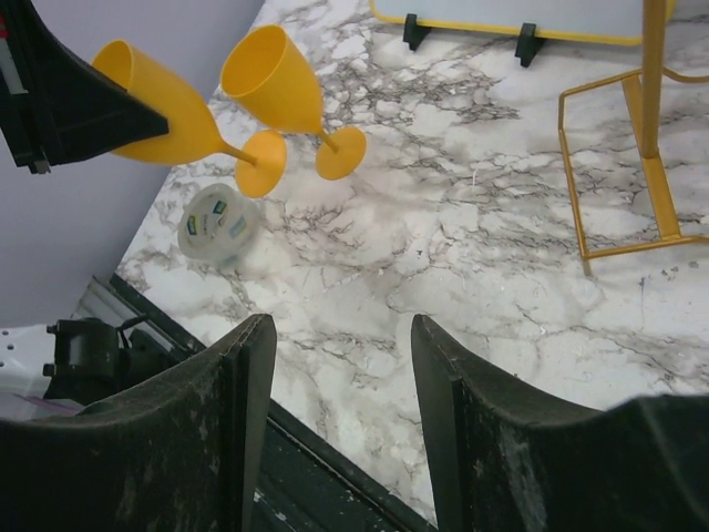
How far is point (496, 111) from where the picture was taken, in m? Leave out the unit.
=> 0.454
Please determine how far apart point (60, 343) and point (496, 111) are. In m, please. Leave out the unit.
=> 0.523
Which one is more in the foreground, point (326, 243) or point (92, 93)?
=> point (92, 93)
